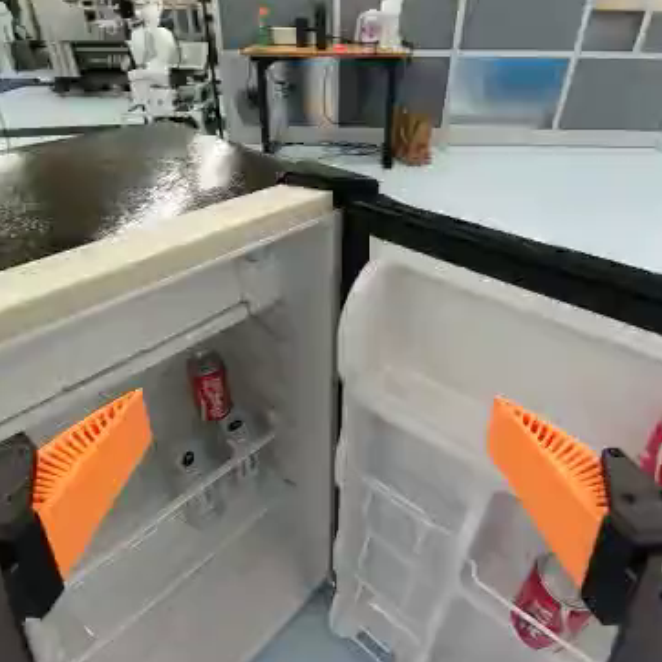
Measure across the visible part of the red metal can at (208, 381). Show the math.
True size ≈ 11.3 cm
Edges: (203, 352), (216, 421)
Size in the image = sqrt((216 - 203)^2 + (421 - 352)^2) = 70 px
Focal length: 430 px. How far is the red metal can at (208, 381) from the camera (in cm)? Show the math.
Distance from the camera = focal length * true size / size in the image = 430 * 11.3 / 70 = 69.4 cm
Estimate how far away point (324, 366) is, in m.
0.55
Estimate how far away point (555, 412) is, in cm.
35.5
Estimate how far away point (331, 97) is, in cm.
324.3
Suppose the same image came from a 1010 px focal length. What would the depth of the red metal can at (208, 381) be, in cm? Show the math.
Distance from the camera = focal length * true size / size in the image = 1010 * 11.3 / 70 = 163.0 cm
